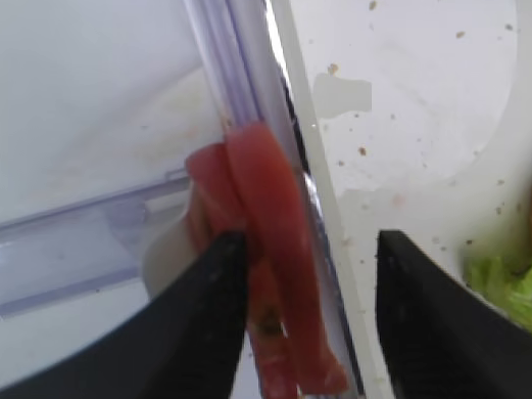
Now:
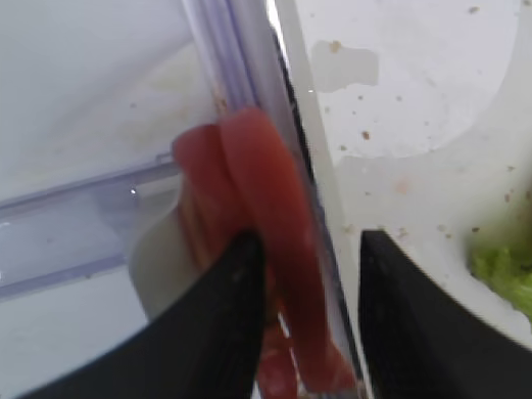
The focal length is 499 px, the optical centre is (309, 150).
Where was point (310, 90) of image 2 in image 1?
[310, 109]
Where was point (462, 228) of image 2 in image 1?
[456, 241]
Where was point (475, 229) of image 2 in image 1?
[469, 242]
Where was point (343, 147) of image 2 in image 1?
[341, 163]
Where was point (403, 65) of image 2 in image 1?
[397, 86]
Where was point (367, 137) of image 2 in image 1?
[363, 153]
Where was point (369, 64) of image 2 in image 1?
[364, 85]
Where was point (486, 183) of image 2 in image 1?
[478, 196]
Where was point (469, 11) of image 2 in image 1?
[457, 36]
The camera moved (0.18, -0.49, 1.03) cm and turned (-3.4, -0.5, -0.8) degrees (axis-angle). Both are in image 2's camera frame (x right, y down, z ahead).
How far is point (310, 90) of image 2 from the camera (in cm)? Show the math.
In image 1: (310, 109)
Lens distortion: small
With the camera's turn undone = (310, 109) rotated by (3.4, 0.5, 0.8) degrees = (315, 79)
Shift in y = 79 - 90 = -11 px
Pixels from centre = 79 - 150 = -71 px
Depth = (focal length * move down - pixels from centre * move ahead) / shift = (499 * (-0.49) - (-71) * 1.03) / (-11) = (-244.51 - (-73.13)) / (-11) = -171.38 / (-11) = 15.6 cm
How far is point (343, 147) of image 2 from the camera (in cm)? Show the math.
In image 1: (341, 163)
Lens distortion: small
With the camera's turn undone = (341, 163) rotated by (3.4, 0.5, 0.8) degrees = (345, 134)
Shift in y = 134 - 147 = -13 px
Pixels from centre = 134 - 150 = -16 px
Depth = (focal length * move down - pixels from centre * move ahead) / shift = (499 * (-0.49) - (-16) * 1.03) / (-13) = (-244.51 - (-16.48)) / (-13) = -228.03 / (-13) = 17.5 cm
